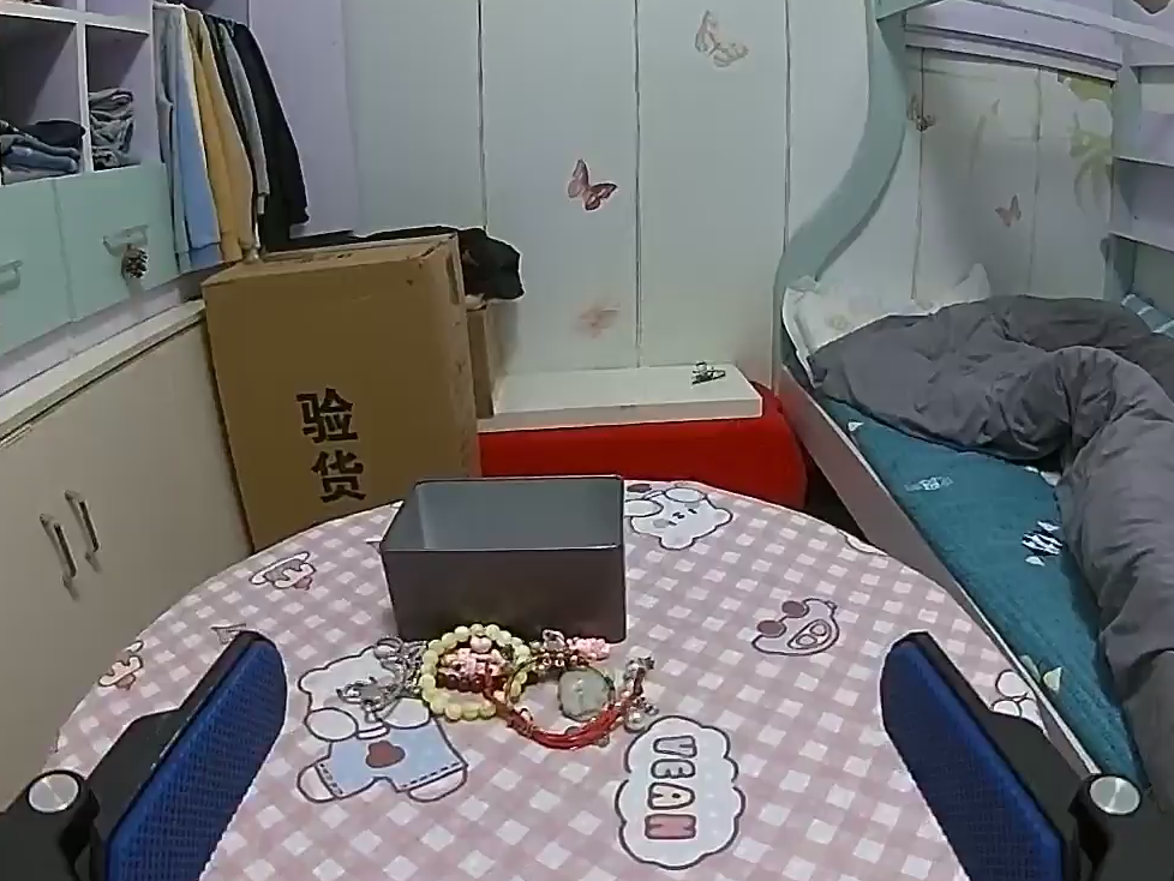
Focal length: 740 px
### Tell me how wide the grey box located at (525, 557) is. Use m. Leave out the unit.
0.140

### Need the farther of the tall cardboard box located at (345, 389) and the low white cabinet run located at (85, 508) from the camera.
tall cardboard box

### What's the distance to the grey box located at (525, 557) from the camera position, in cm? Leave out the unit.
41.5

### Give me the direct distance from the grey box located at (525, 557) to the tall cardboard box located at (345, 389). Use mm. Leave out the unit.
953

